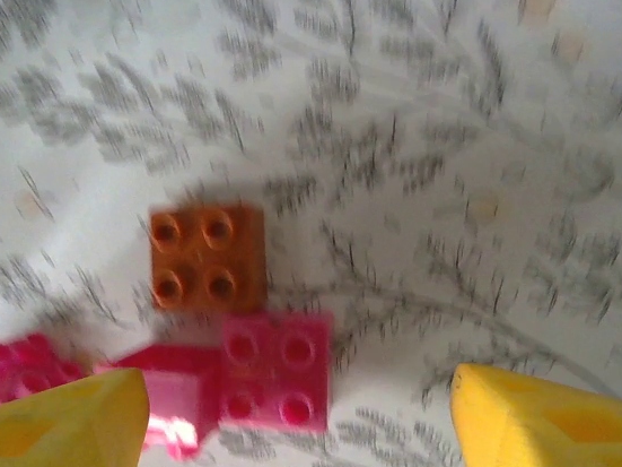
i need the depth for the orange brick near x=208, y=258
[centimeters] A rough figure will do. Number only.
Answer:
13
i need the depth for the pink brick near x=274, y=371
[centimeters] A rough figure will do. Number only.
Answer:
12
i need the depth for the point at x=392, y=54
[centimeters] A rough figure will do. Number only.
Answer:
14
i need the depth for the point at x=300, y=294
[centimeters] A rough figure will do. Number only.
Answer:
15
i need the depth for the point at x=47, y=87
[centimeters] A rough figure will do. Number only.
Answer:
16
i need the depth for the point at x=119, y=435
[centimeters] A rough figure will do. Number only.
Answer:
8
